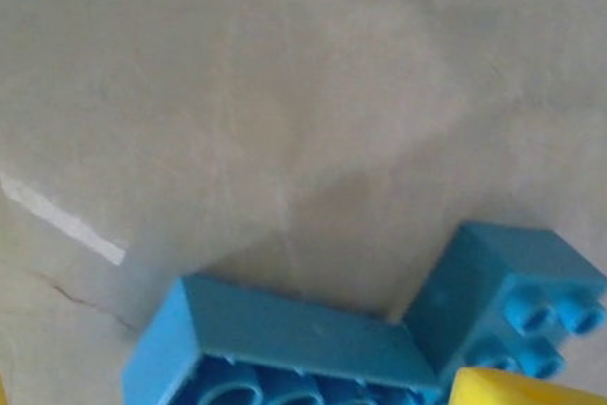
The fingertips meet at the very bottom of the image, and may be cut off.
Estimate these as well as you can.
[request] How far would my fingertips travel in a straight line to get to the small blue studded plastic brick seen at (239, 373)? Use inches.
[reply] 0.5
